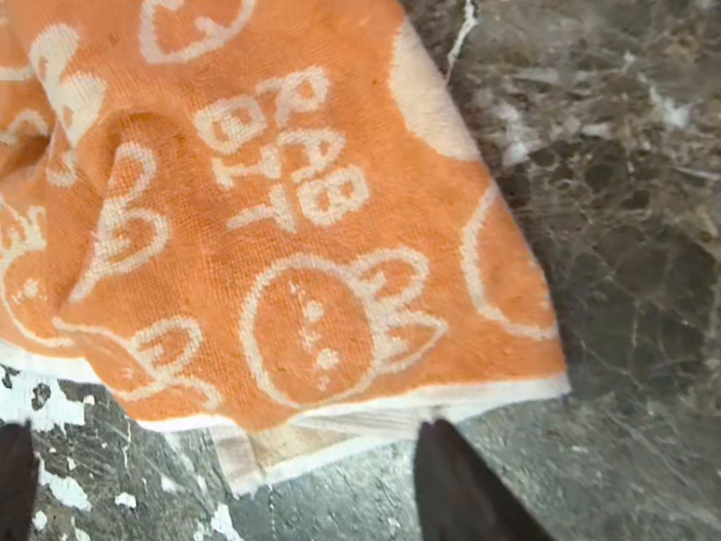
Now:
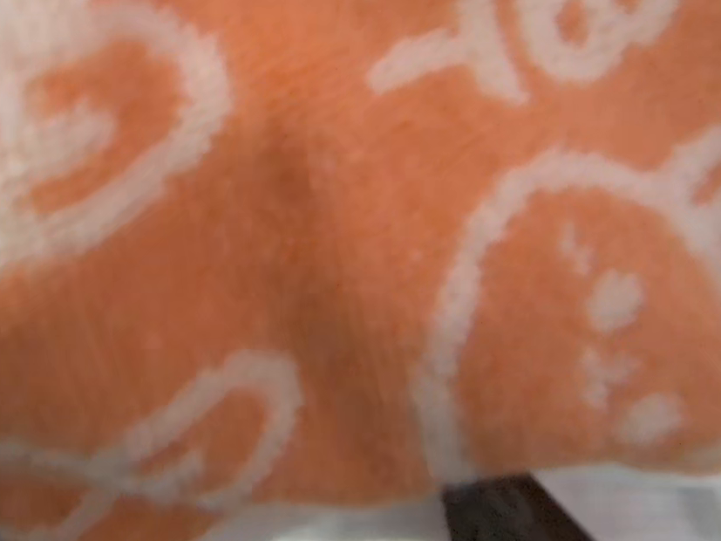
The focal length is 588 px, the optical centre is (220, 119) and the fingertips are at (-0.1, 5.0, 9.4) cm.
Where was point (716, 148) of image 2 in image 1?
[376, 258]
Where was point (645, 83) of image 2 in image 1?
[351, 228]
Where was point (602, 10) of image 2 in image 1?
[336, 197]
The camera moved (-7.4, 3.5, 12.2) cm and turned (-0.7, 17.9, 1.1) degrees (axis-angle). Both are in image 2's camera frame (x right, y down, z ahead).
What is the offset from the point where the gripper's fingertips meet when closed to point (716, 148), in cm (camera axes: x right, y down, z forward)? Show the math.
Match in image 1: (376, 258)
Lens distortion: small
Without the rotation = (376, 258) rotated by (0.7, -17.9, -1.1) degrees = (191, 245)
Shift in x = 191 - 716 = -525 px
Pixels from centre = 191 - 220 = -29 px
Depth = (focal length × move right - pixels from centre × move ahead) / shift = (588 × (-7.4) - (-29) × 12.2) / (-525) = (-4351.2 - (-353.8)) / (-525) = -3997.4 / (-525) = 7.6 cm
Right of the camera = (x - centre x) × depth / focal length = (716 - 220) × 7.6 / 588 = 6.4 cm
Down from the camera = (y - centre y) × depth / focal length = (148 - 119) × 7.6 / 588 = 0.4 cm
Offset = (right, down, depth) - fingertips = (6.4, 0.4, 7.6) - (-0.1, 5.0, 9.4) = (6.5, -4.6, -1.8) cm
Between the fingers? no
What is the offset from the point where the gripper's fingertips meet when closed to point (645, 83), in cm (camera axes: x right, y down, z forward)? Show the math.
Match in image 1: (351, 228)
Lens distortion: small
Without the rotation = (351, 228) rotated by (0.7, -17.9, -1.1) degrees = (167, 218)
Shift in x = 167 - 645 = -478 px
Pixels from centre = 167 - 220 = -53 px
Depth = (focal length × move right - pixels from centre × move ahead) / shift = (588 × (-7.4) - (-53) × 12.2) / (-478) = (-4351.2 - (-646.6)) / (-478) = -3704.6 / (-478) = 7.8 cm
Right of the camera = (x - centre x) × depth / focal length = (645 - 220) × 7.8 / 588 = 5.6 cm
Down from the camera = (y - centre y) × depth / focal length = (83 - 119) × 7.8 / 588 = -0.5 cm
Offset = (right, down, depth) - fingertips = (5.6, -0.5, 7.8) - (-0.1, 5.0, 9.4) = (5.7, -5.5, -1.6) cm
Between the fingers? no
